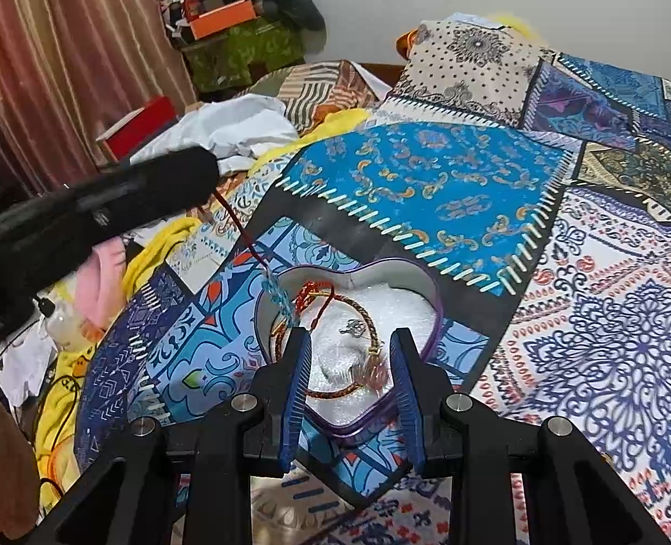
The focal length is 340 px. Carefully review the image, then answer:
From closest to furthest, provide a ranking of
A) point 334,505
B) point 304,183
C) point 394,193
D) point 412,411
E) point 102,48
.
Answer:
point 412,411 → point 334,505 → point 394,193 → point 304,183 → point 102,48

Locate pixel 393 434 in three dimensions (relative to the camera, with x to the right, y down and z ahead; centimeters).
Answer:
(2.9, 8.2, 15.5)

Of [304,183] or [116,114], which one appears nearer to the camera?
[304,183]

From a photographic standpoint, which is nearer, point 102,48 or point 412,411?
point 412,411

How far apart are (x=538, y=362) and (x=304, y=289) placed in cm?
14.1

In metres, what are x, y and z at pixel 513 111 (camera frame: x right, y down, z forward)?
(0.264, -0.237, 0.409)

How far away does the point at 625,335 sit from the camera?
0.417 feet

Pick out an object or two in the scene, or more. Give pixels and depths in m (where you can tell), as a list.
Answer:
- purple heart-shaped tin (413,284): 0.184 m
- patchwork bedspread (601,277): 0.181 m
- red cord (243,233)

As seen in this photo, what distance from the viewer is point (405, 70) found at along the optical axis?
1.640 feet

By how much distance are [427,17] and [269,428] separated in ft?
5.049

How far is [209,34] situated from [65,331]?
1.304 m

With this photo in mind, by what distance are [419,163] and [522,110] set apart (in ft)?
0.961

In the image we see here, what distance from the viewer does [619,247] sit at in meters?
0.186

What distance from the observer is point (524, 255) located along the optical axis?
0.676ft

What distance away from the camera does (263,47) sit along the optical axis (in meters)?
1.242

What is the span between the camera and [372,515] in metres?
0.110

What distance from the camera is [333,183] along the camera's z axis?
0.864 feet

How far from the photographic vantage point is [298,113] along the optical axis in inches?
32.98
